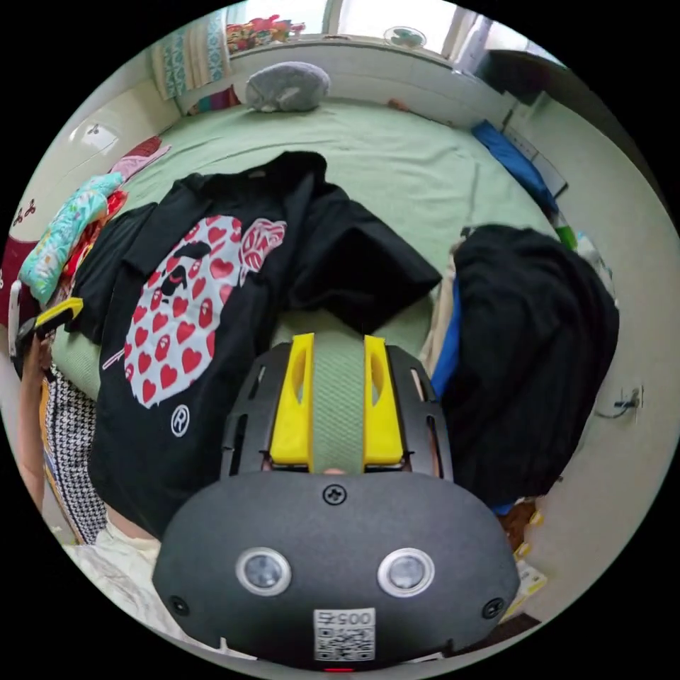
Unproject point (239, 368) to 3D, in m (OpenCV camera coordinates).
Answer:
(-0.120, 0.031, 0.211)

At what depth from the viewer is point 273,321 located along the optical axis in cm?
23.3

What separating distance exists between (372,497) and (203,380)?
0.788 feet

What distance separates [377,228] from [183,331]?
0.299 metres

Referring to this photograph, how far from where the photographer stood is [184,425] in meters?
0.187

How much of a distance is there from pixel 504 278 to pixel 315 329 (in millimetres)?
208

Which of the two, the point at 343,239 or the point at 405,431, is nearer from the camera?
the point at 405,431

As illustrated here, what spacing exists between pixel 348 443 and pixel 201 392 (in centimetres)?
18.7

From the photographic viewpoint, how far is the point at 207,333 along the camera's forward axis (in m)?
0.222

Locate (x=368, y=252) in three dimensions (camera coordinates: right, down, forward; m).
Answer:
(0.030, -0.102, 0.212)

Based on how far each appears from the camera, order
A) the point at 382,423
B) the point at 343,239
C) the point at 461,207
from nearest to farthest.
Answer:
the point at 382,423, the point at 343,239, the point at 461,207

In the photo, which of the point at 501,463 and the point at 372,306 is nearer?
the point at 501,463

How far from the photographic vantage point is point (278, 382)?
0.083 metres

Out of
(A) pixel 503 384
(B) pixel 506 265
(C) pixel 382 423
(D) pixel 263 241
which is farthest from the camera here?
(D) pixel 263 241

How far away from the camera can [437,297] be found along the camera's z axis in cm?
22.5

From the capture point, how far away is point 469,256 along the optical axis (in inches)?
6.35

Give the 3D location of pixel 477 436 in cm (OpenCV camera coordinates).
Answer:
(9.0, 6.3, 10.4)

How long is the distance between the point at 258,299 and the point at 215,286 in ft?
0.261

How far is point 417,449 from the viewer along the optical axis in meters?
0.060

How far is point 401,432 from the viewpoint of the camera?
67mm

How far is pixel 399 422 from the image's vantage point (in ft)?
0.232

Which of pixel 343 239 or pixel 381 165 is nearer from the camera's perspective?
pixel 343 239

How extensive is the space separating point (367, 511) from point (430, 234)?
14.10 inches
